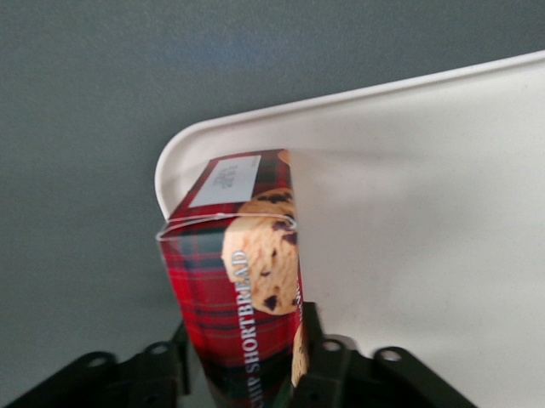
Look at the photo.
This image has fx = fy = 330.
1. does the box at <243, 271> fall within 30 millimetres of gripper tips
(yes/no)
No.
